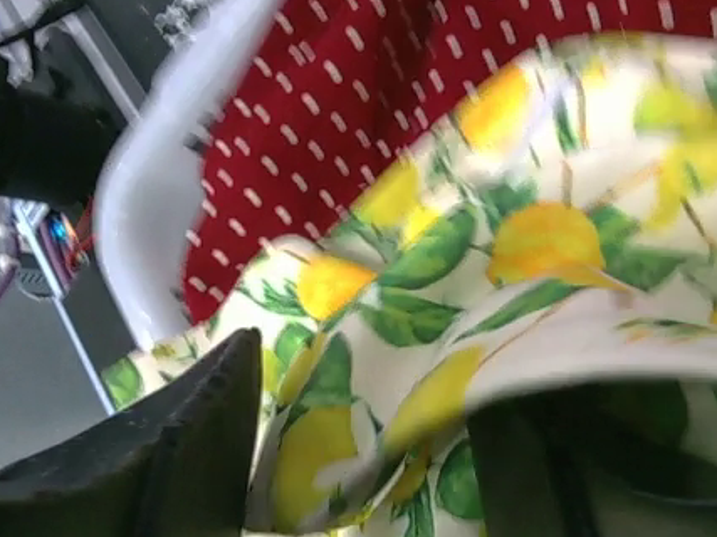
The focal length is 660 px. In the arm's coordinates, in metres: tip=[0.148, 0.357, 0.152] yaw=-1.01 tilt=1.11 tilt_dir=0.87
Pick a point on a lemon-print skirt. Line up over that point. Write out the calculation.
Lemon-print skirt: pixel (559, 240)
Where the gripper would land: (535, 353)
Error right in the picture ≈ 0.046 m
Error up in the picture ≈ 0.021 m
Picture right, in the arm's axes = (cos(yaw), sin(yaw)) = (cos(-1.01), sin(-1.01)) = (0.532, -0.847)
Picture up, in the arm's axes = (-sin(yaw), cos(yaw)) = (0.847, 0.532)
Move = error right × picture right + error up × picture up = 0.046 × (0.532, -0.847) + 0.021 × (0.847, 0.532) = (0.042, -0.028) m
Target = tip + move = (0.148, 0.357) + (0.042, -0.028) = (0.190, 0.329) m
Distance to move = √(0.042² + (-0.028)²) = 0.050 m
Lined up to begin with (within 0.02 m)? 0.050 ≥ 0.02, so no
